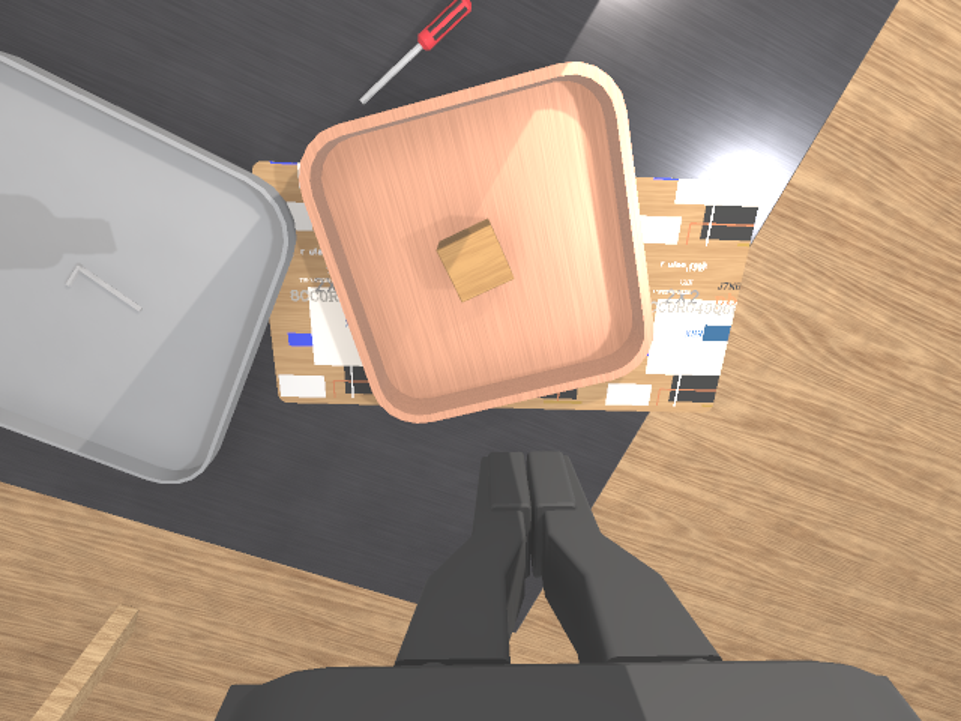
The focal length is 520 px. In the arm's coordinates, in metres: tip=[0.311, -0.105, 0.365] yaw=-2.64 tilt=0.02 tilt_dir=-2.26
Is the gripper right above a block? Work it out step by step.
Block: at (475, 260)
Going straight down, the gripper lands at: (485, 261)
Error right in the picture ≈ -0.008 m
Error up in the picture ≈ 0.001 m
Picture right, in the arm's axes = (cos(yaw), sin(yaw)) = (cos(-2.64), sin(-2.64)) = (-0.877, -0.481)
Picture up, in the arm's axes = (-sin(yaw), cos(yaw)) = (0.481, -0.877)
Move = error right × picture right + error up × picture up = -0.008 × (-0.877, -0.481) + 0.001 × (0.481, -0.877) = (0.007, 0.003) m
Target = tip + move = (0.311, -0.105) + (0.007, 0.003) = (0.318, -0.102) m
Length of the move = √(0.007² + 0.003²) = 0.008 m
Lined up (within 0.02 m)? 0.008 < 0.02, so yes
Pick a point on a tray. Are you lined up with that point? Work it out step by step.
Tray: at (538, 214)
Going straight down, the gripper lands at: (485, 261)
Error right in the picture ≈ 0.046 m
Error up in the picture ≈ 0.030 m
Picture right, in the arm's axes = (cos(yaw), sin(yaw)) = (cos(-2.64), sin(-2.64)) = (-0.877, -0.481)
Picture up, in the arm's axes = (-sin(yaw), cos(yaw)) = (0.481, -0.877)
Move = error right × picture right + error up × picture up = 0.046 × (-0.877, -0.481) + 0.030 × (0.481, -0.877) = (-0.026, -0.048) m
Target = tip + move = (0.311, -0.105) + (-0.026, -0.048) = (0.285, -0.153) m
Length of the move = √((-0.026)² + (-0.048)²) = 0.055 m
Lined up (within 0.02 m)? 0.055 ≥ 0.02, so no
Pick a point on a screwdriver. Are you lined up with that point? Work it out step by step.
Screwdriver: at (427, 38)
Going straight down, the gripper lands at: (485, 261)
Error right in the picture ≈ -0.038 m
Error up in the picture ≈ 0.155 m
Picture right, in the arm's axes = (cos(yaw), sin(yaw)) = (cos(-2.64), sin(-2.64)) = (-0.877, -0.481)
Picture up, in the arm's axes = (-sin(yaw), cos(yaw)) = (0.481, -0.877)
Move = error right × picture right + error up × picture up = -0.038 × (-0.877, -0.481) + 0.155 × (0.481, -0.877) = (0.108, -0.118) m
Target = tip + move = (0.311, -0.105) + (0.108, -0.118) = (0.419, -0.223) m
Length of the move = √(0.108² + (-0.118)²) = 0.160 m
Lined up (within 0.02 m)? 0.160 ≥ 0.02, so no
